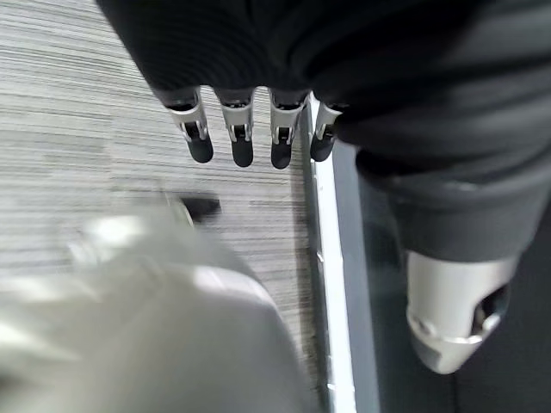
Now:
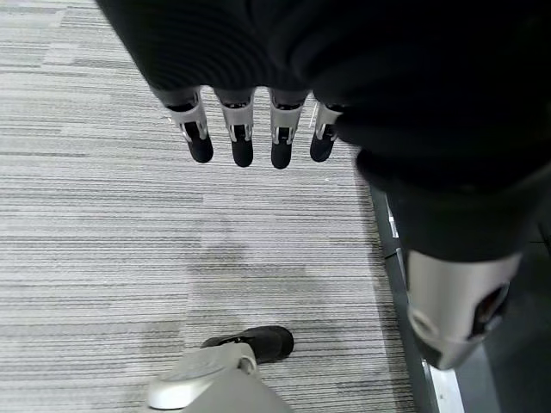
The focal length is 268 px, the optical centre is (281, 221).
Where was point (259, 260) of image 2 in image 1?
hidden
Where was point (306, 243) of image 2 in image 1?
hidden
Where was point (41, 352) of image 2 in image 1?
out of view
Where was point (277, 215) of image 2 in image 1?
hidden
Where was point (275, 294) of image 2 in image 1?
hidden
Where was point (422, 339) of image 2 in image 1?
on the gripper
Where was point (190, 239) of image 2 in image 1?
[108, 61]
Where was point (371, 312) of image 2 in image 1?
hidden
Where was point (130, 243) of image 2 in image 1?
[40, 55]
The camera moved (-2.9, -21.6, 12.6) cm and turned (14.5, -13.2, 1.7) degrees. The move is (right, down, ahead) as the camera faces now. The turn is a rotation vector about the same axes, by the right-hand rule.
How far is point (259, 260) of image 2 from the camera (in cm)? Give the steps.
In image 1: hidden, so can't triangulate
Estimated depth ≈ 61.3 cm
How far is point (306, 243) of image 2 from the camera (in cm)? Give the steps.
In image 1: hidden, so can't triangulate
Estimated depth ≈ 64.5 cm
